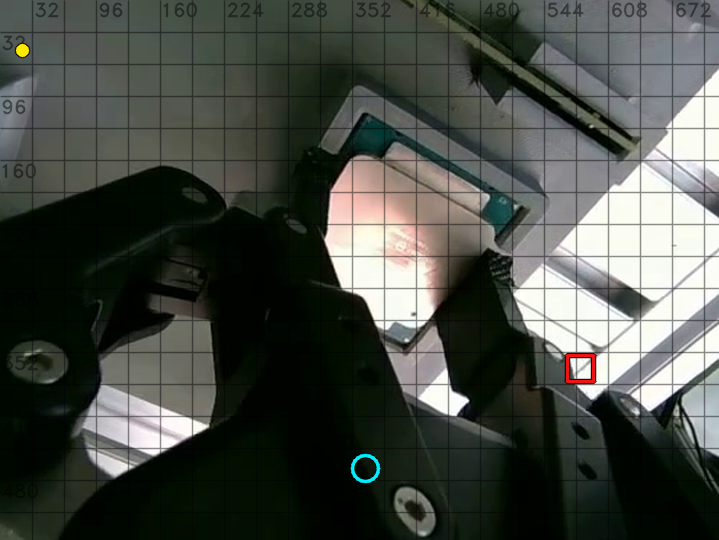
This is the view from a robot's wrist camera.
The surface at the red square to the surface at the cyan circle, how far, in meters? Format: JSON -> {"estimate_m": 0.155}
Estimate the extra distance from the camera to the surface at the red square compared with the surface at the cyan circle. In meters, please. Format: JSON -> {"estimate_m": 0.134}
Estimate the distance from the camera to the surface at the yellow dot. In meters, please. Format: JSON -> {"estimate_m": 0.135}
